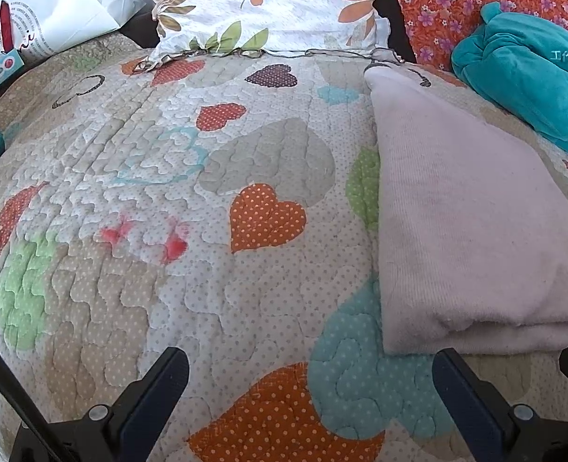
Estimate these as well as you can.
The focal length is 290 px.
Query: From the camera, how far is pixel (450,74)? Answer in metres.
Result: 0.446
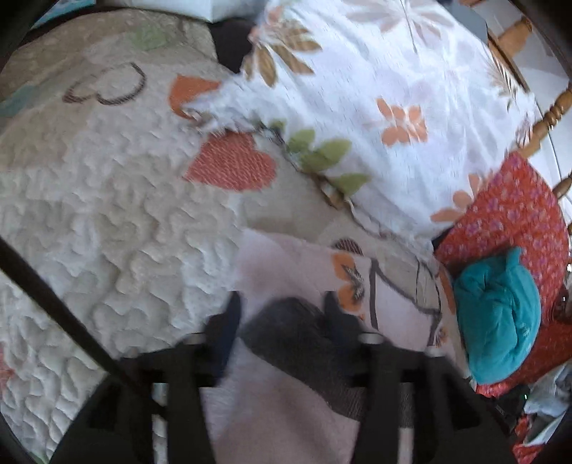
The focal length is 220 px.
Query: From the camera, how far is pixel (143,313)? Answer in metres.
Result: 0.113
